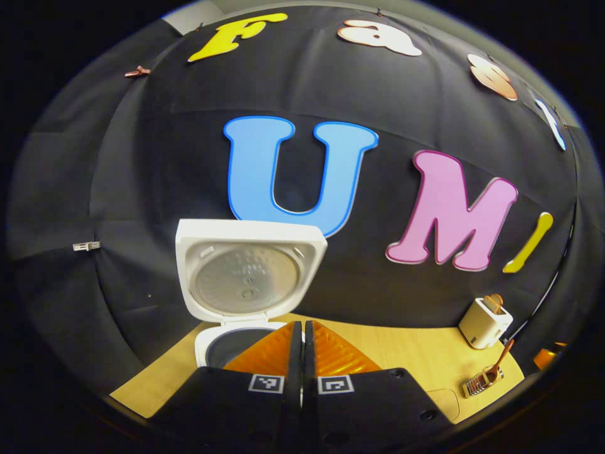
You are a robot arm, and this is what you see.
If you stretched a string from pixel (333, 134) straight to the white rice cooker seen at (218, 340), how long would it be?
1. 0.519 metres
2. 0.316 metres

1

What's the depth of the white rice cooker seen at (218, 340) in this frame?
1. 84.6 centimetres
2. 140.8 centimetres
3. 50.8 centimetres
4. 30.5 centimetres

4

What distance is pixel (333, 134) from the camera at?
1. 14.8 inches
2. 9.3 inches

1

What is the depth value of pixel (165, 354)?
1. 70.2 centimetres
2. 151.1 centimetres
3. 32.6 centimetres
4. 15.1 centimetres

3

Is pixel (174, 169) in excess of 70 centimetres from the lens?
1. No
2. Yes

1

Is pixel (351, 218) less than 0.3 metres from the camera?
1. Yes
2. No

2

